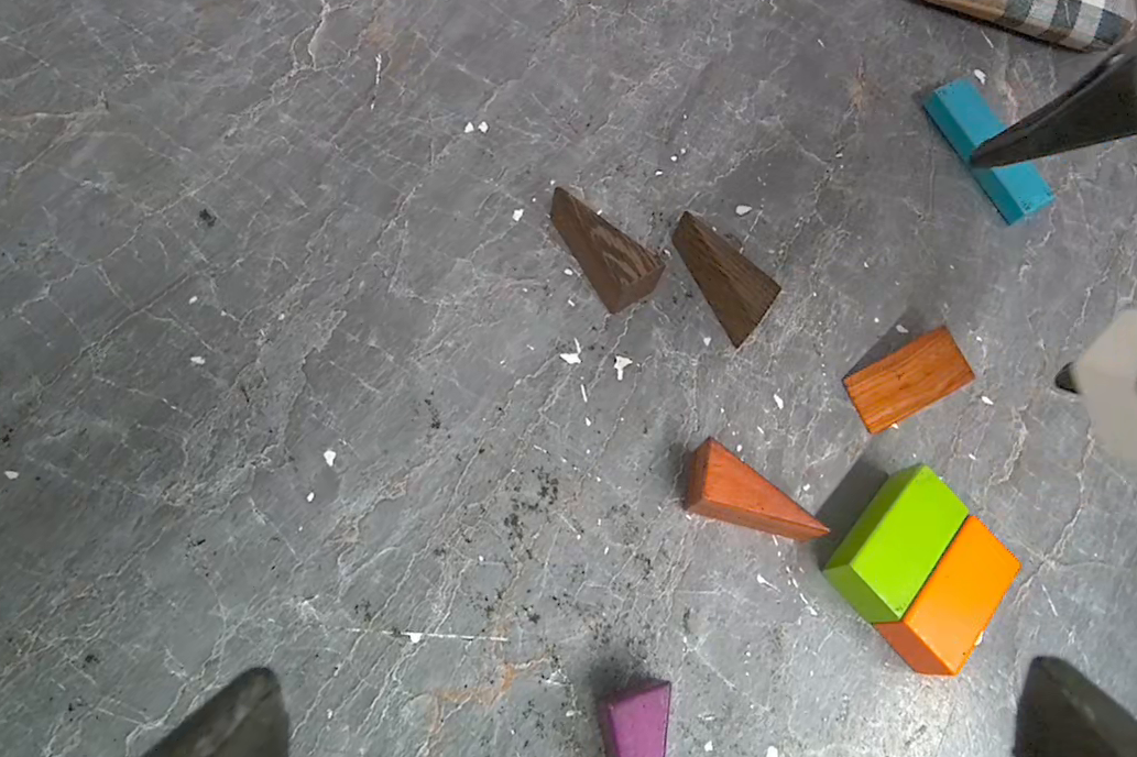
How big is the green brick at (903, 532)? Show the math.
True span ≈ 6.6 cm
Edge pixels: (854, 607), (939, 479)
Span in pixels = sqrt((939 - 854)^2 + (607 - 479)^2) = 154 px
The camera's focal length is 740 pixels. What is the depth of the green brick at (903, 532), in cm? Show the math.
Distance from the camera = focal length * true span / span in pixels = 740 * 6.6 / 154 = 31.7 cm
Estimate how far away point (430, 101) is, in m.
0.387
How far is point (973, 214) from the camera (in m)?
0.439
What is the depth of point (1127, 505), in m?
0.387
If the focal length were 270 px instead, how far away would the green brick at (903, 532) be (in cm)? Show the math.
Distance from the camera = focal length * true span / span in pixels = 270 * 6.6 / 154 = 11.6 cm
